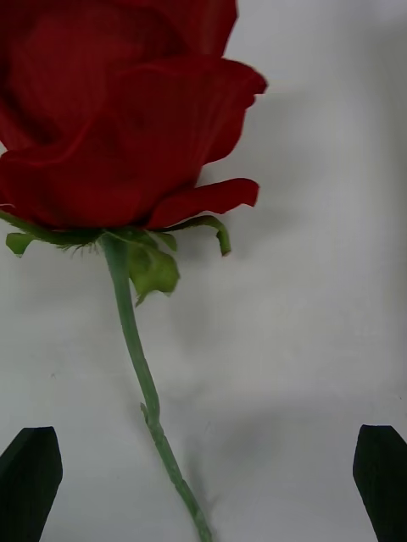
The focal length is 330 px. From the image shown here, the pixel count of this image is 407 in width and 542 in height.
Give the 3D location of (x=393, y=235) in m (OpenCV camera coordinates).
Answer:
(0.081, -0.016, 0.138)

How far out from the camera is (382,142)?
132mm

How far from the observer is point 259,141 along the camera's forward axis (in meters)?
0.13

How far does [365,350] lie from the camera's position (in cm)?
14.7

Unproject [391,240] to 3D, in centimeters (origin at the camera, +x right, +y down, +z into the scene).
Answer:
(8.0, -1.3, 13.9)

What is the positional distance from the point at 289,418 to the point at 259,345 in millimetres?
39

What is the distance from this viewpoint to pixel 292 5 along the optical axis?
12.5 cm

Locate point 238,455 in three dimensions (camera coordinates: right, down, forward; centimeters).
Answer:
(1.9, 8.7, 15.8)

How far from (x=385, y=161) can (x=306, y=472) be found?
14.6cm

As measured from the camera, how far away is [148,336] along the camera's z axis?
148mm

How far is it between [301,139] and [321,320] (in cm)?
7.7

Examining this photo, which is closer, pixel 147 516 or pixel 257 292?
pixel 257 292

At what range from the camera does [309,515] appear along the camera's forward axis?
162mm

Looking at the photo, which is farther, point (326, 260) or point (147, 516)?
point (147, 516)

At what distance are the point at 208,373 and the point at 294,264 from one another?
0.06 metres

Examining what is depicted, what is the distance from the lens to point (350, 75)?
12.8cm

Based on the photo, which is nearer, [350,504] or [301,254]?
[301,254]

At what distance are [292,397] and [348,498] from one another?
0.06 m

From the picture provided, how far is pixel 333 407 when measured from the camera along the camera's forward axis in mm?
152

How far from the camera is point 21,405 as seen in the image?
156mm

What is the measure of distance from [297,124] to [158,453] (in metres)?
0.16
